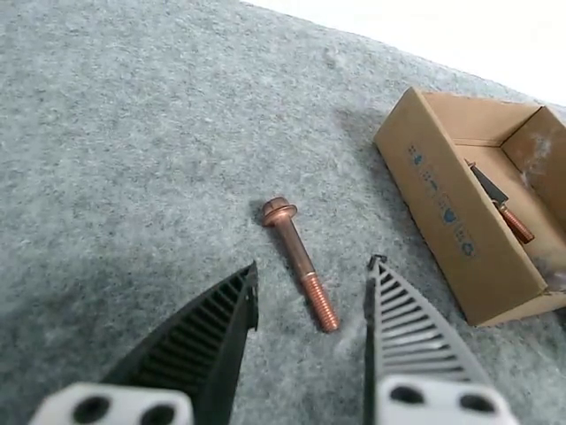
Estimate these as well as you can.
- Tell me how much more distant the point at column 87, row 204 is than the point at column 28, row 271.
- 1.2 in
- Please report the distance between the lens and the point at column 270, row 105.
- 12.4 in
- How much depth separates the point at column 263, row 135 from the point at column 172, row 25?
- 2.1 in
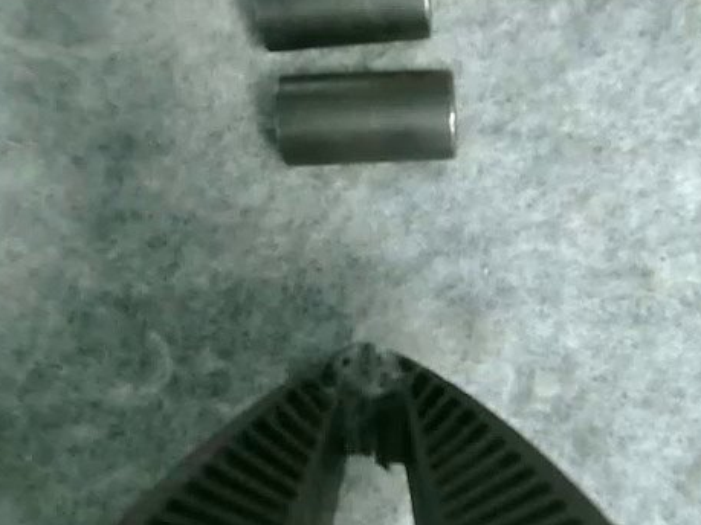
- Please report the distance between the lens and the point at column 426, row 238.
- 5.5 in
